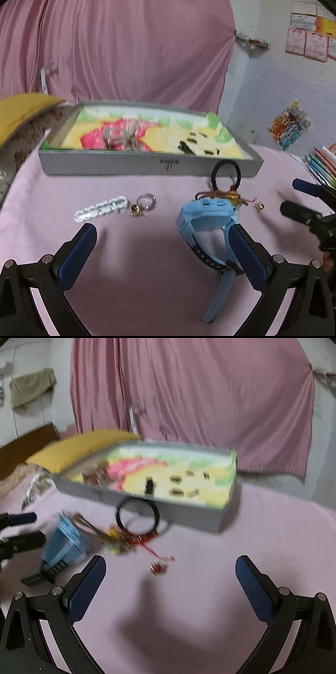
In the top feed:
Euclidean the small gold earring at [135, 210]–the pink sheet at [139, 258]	5 cm
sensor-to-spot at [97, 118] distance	32 cm
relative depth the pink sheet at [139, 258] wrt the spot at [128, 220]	-3 cm
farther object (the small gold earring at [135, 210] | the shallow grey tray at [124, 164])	The shallow grey tray
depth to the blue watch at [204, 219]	13 cm
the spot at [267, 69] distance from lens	97 cm
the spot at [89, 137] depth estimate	25 cm
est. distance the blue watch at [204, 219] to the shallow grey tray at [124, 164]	11 cm
